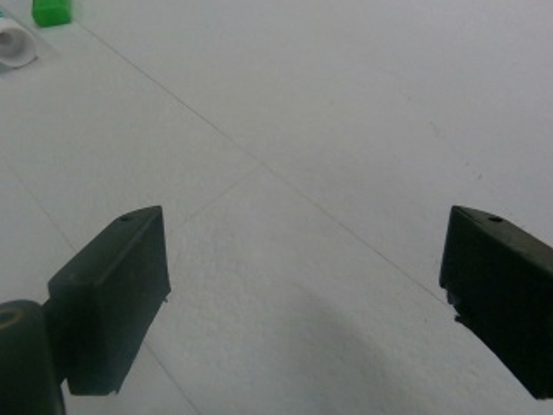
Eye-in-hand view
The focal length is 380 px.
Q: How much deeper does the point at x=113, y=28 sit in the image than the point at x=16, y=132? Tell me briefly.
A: I'd say 59 mm.
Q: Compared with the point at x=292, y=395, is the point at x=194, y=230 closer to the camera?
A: No
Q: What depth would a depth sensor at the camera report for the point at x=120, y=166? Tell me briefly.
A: About 188 mm.
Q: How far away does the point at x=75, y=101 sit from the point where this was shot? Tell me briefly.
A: That's 216 mm.
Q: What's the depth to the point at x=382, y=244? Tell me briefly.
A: I'd estimate 166 mm.
